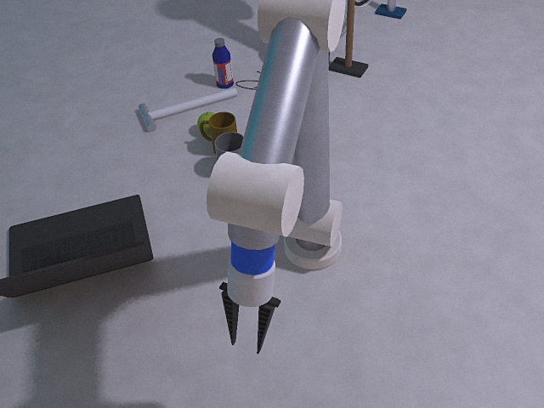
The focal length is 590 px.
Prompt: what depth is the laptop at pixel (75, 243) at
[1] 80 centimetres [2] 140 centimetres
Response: 2

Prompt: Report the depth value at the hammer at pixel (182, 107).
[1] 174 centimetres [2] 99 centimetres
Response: 1

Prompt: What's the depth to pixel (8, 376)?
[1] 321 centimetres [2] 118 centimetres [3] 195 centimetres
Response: 2

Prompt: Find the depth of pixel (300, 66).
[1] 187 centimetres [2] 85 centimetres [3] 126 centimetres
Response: 2

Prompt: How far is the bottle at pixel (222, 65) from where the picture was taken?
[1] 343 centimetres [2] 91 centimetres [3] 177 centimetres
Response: 3

